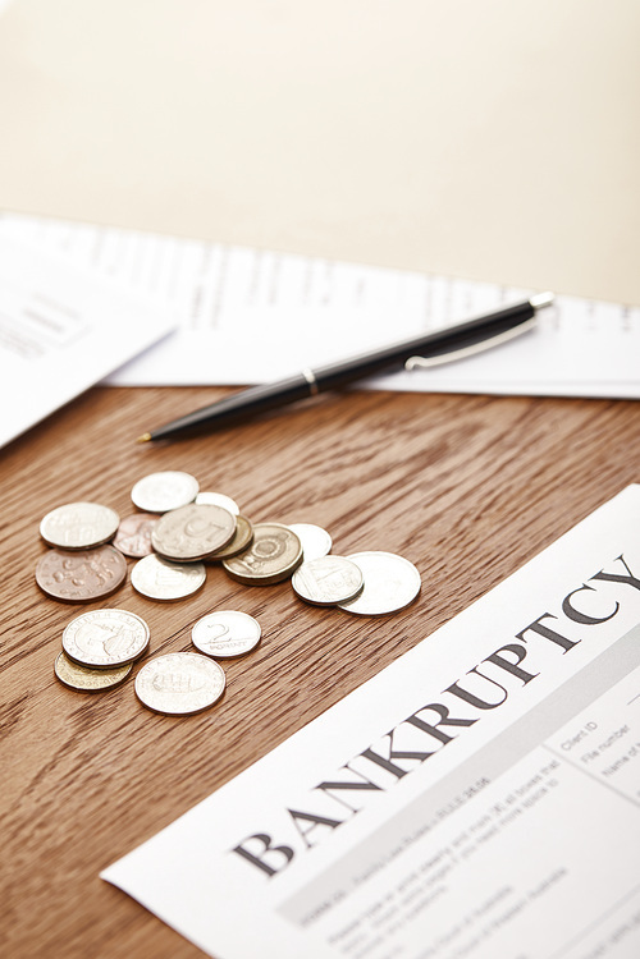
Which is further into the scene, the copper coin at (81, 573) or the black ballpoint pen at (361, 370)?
black ballpoint pen
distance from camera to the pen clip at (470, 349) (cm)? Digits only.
45.0
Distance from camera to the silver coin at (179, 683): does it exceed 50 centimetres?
No
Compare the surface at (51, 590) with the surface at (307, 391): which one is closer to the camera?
surface at (51, 590)
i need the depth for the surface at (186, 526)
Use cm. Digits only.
38.3
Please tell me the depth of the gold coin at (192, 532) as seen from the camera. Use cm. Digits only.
38.1
